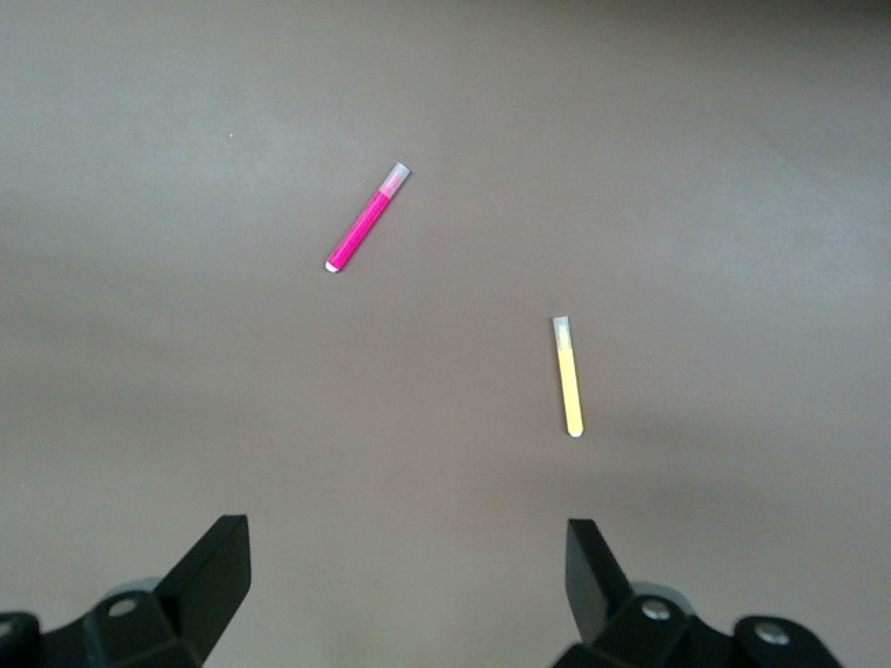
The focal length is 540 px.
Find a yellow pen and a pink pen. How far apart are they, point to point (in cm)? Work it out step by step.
Yellow pen: pixel (561, 323), depth: about 57.4 cm
Pink pen: pixel (341, 253), depth: about 56.3 cm
Gap across the image: about 24.3 cm
Depth gap = 57.4 - 56.3 = 1.1 cm
Straight-line distance = sqrt(gap across the image^2 + depth gap^2) = sqrt(24.3^2 + 1.1^2) = 24.3 cm
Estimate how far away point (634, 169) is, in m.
0.550
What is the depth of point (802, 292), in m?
0.565
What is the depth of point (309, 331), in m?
0.584
